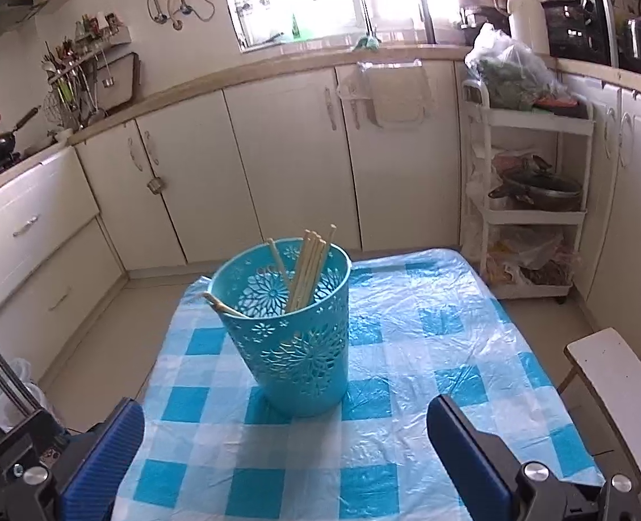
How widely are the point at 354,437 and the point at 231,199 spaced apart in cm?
107.9

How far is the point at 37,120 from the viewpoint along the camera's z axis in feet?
4.47

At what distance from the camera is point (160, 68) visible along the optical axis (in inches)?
56.83

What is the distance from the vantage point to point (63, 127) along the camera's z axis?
56.68 inches

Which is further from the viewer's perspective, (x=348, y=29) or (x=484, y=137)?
(x=348, y=29)

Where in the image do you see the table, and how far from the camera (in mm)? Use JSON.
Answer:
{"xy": [286, 490], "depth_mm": 280}

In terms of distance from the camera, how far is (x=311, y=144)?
110.9 cm

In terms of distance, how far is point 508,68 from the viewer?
68.2 cm

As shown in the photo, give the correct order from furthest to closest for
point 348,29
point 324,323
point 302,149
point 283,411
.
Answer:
1. point 348,29
2. point 302,149
3. point 283,411
4. point 324,323

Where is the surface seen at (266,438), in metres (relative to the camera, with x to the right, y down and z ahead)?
(-0.056, 0.190, 0.337)

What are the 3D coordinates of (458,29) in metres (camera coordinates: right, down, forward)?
(0.642, -1.058, 1.236)

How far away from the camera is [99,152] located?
45.78 inches

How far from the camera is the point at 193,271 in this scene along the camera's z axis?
1469 millimetres

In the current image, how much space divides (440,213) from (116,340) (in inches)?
51.90

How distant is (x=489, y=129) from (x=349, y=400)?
760 mm

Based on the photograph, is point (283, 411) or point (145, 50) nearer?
point (283, 411)

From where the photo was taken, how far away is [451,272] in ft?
1.74

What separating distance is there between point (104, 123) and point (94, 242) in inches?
20.78
